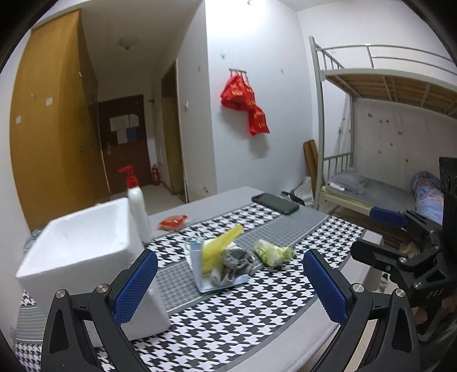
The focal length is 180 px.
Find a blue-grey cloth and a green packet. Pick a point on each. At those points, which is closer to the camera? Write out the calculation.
Blue-grey cloth: at (354, 182), depth ≈ 135.8 cm
Green packet: at (272, 255), depth ≈ 31.0 cm
Depths: 31.0 < 135.8
Answer: green packet
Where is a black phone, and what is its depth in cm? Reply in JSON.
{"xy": [268, 200], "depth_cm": 58.9}
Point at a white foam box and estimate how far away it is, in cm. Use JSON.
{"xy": [97, 234], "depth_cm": 26.2}
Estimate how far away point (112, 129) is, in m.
2.85
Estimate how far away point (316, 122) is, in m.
2.10
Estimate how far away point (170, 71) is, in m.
1.85
